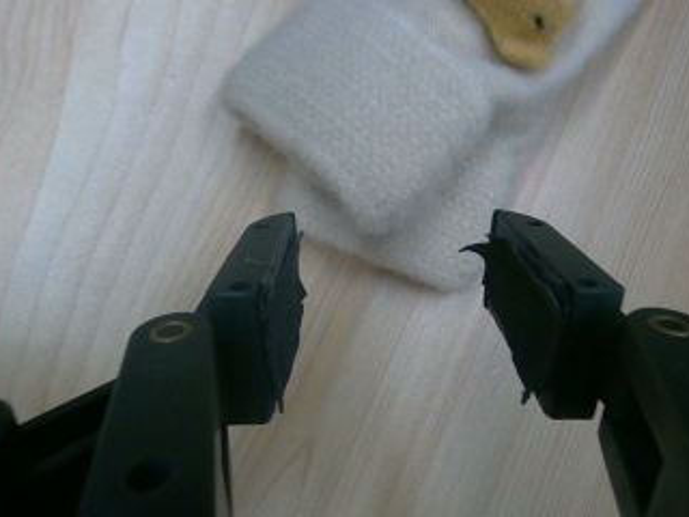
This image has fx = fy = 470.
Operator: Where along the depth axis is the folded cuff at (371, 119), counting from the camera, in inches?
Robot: roughly 5.8 inches
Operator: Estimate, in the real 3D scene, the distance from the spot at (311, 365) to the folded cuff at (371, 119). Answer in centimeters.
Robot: roughly 8.4 centimeters
